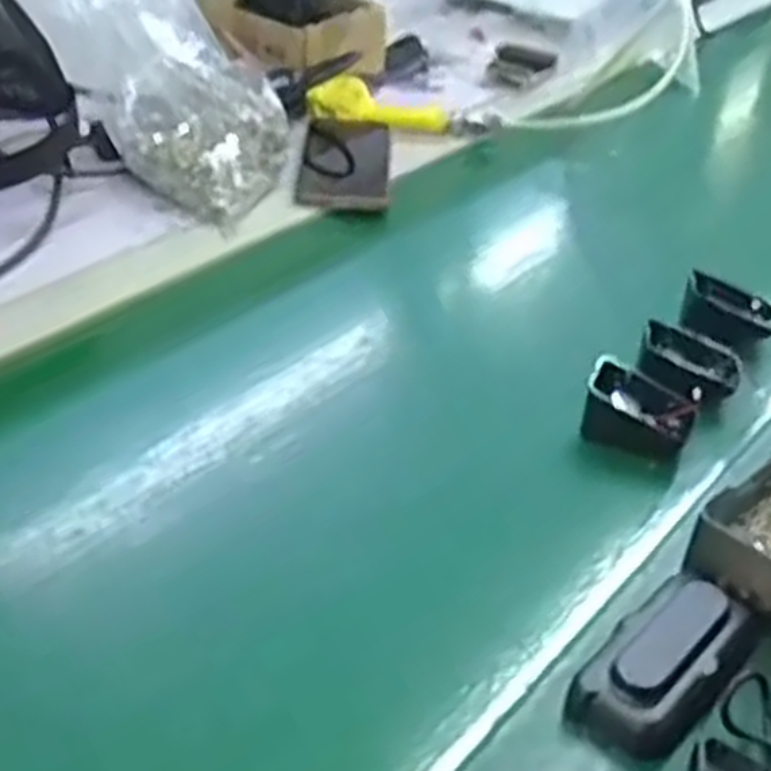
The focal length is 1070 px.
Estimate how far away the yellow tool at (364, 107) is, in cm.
101.5
